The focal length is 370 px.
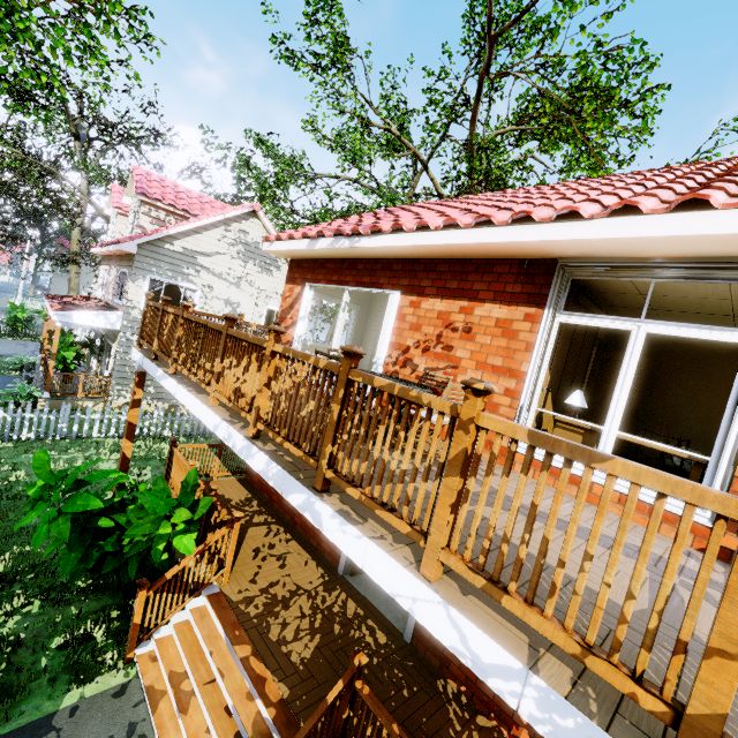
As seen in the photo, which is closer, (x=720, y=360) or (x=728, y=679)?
(x=728, y=679)

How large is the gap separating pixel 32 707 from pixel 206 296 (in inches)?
543

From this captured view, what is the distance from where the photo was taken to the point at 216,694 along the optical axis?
4.41 m

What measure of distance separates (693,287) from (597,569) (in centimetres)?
419

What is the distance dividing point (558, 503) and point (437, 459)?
2792mm

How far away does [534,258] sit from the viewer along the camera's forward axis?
479 centimetres

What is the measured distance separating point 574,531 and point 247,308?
1715 cm

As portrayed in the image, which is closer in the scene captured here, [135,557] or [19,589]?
[135,557]

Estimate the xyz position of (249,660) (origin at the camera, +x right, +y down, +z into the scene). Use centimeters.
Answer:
(-149, 364, 461)

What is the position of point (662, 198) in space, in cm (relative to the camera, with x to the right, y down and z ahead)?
(293, -170, 368)

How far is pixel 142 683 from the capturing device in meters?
4.73

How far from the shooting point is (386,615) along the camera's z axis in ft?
19.3

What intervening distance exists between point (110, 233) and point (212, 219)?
7910 millimetres

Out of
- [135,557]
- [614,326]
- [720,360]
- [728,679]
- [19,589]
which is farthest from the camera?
[720,360]

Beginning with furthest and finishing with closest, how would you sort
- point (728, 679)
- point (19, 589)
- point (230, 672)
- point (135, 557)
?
point (19, 589) > point (135, 557) > point (230, 672) > point (728, 679)

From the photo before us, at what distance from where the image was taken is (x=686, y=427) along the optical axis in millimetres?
7125

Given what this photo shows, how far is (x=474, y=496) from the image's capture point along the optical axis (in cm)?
342

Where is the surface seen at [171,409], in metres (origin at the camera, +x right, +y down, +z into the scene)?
(-8.47, 1.75, 15.80)

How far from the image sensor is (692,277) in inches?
144

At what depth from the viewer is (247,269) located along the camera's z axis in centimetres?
1666

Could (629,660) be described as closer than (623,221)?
Yes

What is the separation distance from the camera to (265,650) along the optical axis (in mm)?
4746

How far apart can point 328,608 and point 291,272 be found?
7.08 metres
